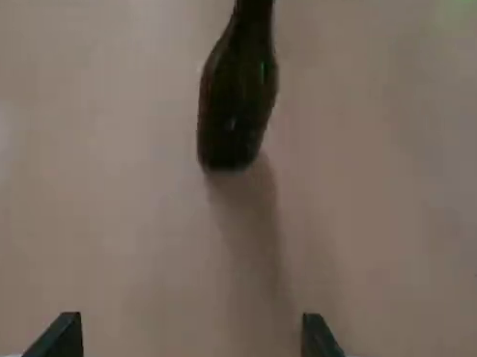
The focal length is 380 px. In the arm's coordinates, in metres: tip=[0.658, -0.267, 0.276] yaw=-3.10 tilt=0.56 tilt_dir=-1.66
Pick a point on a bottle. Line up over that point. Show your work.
Bottle: pixel (238, 75)
Going straight down, the gripper lands at: (190, 349)
Gap right in the picture ≈ 0.040 m
Gap up in the picture ≈ 0.246 m
Picture right, in the arm's axes = (cos(yaw), sin(yaw)) = (cos(-3.10), sin(-3.10)) = (-0.999, -0.042)
Picture up, in the arm's axes = (-sin(yaw), cos(yaw)) = (0.042, -0.999)
Move = gap right * picture right + gap up * picture up = 0.040 * (-0.999, -0.042) + 0.246 * (0.042, -0.999) = (-0.030, -0.247) m
New position = tip + move = (0.658, -0.267) + (-0.030, -0.247) = (0.628, -0.514) m
Length of the move = sqrt((-0.030)^2 + (-0.247)^2) = 0.249 m
Lined up before moving (within 0.02 m)? 0.249 >= 0.02, so no
